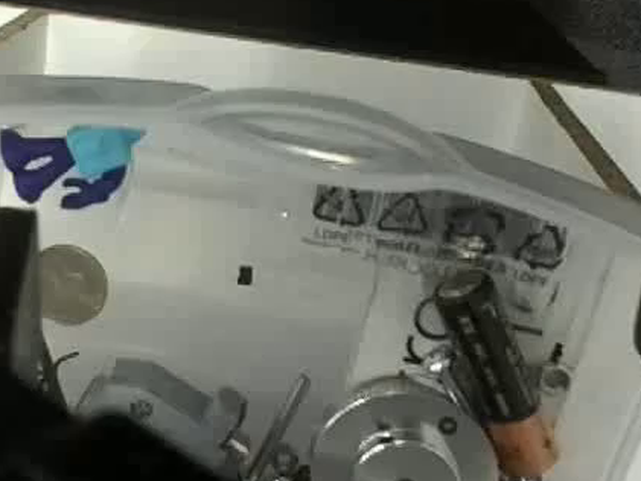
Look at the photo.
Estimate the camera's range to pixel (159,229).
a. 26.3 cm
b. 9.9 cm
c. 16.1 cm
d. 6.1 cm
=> a. 26.3 cm
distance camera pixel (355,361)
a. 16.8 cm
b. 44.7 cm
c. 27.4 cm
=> c. 27.4 cm
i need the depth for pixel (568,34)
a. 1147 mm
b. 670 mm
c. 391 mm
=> a. 1147 mm
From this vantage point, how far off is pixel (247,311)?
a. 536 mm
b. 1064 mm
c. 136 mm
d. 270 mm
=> d. 270 mm
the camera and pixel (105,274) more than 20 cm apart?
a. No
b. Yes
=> b. Yes
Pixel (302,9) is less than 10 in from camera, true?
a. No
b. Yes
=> a. No
